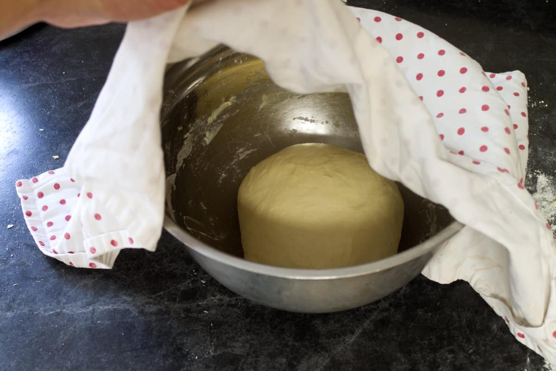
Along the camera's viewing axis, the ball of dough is 60.6cm out.
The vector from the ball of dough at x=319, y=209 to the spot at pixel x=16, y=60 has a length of 43.3cm.
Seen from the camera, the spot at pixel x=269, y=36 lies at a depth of 48.9cm.
